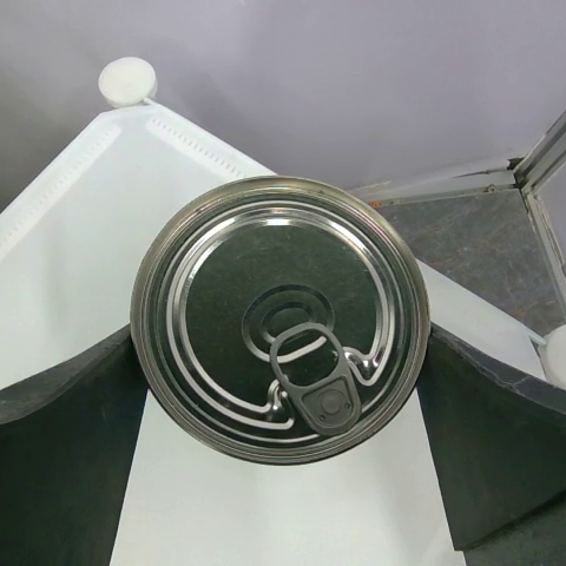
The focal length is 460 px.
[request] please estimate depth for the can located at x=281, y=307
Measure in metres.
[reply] 0.122m
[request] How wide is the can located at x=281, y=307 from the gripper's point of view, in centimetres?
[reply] 7.9cm
